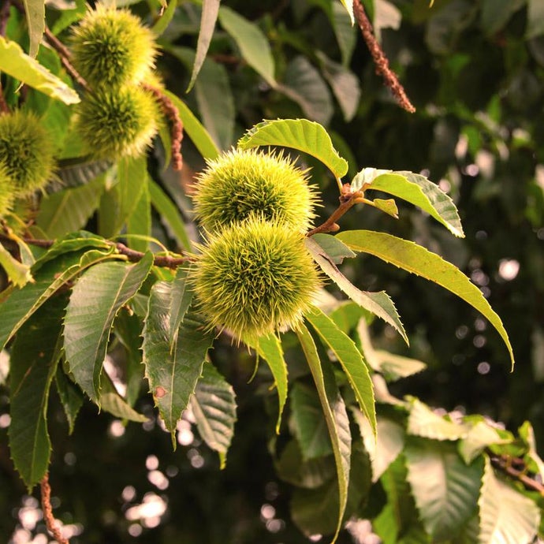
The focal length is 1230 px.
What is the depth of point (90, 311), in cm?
61.4
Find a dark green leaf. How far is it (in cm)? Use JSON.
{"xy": [34, 390], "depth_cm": 67.8}
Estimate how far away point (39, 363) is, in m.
0.681
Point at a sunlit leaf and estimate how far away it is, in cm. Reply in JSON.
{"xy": [425, 270], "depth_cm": 59.8}
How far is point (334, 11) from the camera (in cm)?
102.8
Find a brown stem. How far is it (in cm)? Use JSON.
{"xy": [173, 124], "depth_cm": 77.3}
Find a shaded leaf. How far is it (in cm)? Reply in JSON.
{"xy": [330, 418], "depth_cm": 62.2}
